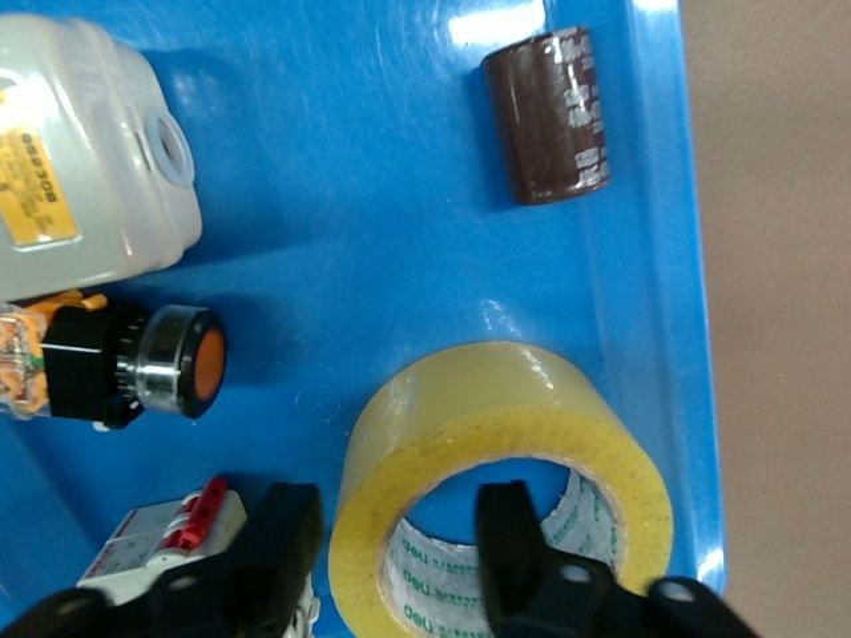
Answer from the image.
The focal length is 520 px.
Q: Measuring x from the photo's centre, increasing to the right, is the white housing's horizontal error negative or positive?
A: Negative
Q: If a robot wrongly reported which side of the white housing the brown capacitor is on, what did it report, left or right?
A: Left
